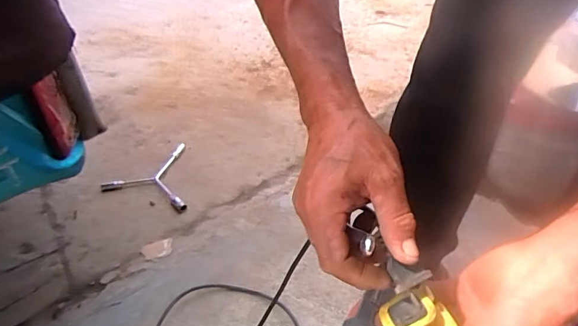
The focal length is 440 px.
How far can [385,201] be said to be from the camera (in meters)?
0.31

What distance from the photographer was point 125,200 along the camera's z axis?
1.10 meters

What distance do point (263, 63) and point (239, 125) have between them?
0.36 m

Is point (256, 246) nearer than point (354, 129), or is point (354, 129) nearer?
point (354, 129)

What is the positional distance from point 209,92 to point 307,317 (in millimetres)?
888

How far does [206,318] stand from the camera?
80.2 centimetres

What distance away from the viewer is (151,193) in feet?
3.69

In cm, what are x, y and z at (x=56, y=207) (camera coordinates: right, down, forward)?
(-58.4, 11.2, 111.2)

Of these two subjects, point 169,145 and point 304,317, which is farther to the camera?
point 169,145

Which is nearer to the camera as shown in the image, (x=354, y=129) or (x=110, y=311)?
(x=354, y=129)

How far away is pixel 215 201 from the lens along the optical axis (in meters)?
1.11

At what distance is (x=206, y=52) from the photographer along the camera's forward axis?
166.1 cm

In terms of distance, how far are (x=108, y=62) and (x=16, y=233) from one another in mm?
754

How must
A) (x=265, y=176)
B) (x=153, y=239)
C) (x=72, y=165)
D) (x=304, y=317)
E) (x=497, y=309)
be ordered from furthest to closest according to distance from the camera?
(x=265, y=176), (x=153, y=239), (x=304, y=317), (x=72, y=165), (x=497, y=309)

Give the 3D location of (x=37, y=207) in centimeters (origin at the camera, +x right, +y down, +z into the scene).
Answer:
(-61.7, 11.0, 109.1)

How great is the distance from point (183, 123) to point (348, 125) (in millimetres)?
1057

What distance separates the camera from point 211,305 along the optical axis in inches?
32.58

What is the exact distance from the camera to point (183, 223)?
105.2cm

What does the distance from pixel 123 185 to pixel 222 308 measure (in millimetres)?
491

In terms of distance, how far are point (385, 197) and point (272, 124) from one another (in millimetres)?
1065

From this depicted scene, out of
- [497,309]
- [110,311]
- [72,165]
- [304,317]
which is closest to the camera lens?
[497,309]

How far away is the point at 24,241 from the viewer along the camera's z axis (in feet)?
3.36

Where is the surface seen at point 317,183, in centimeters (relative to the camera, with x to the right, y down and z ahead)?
(2.0, 1.4, 31.8)
